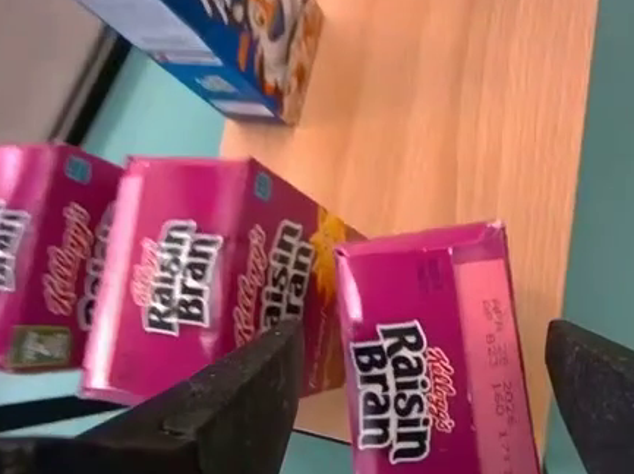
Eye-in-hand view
[request] Left or right: which way must the jaws travel to line up with the pink cardboard cereal box seen at [6, 319]? Answer in a sentence.
[reply] With respect to the fingers, the pink cardboard cereal box seen at [6, 319] is located on the left.
[request] The pink cardboard cereal box seen at [6, 319]: still ahead of the fingertips after they advance 50 mm in the direction they face? True or false?
[reply] false
